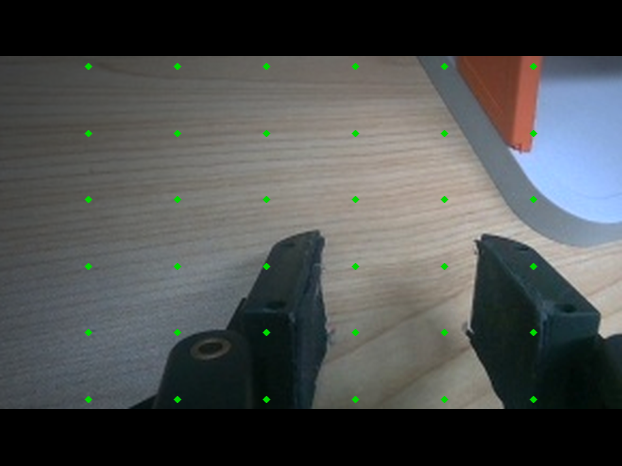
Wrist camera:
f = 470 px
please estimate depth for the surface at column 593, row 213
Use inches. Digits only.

4.9

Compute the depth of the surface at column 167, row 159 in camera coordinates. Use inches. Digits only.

5.1

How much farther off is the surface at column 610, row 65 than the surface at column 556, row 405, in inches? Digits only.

4.2

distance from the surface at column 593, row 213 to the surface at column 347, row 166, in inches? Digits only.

2.8

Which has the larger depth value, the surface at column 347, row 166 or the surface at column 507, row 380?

surface at column 347, row 166

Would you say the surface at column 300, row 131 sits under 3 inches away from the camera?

nope

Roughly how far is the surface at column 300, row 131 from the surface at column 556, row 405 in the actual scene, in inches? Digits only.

4.0

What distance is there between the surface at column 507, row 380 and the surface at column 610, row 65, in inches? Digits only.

6.2

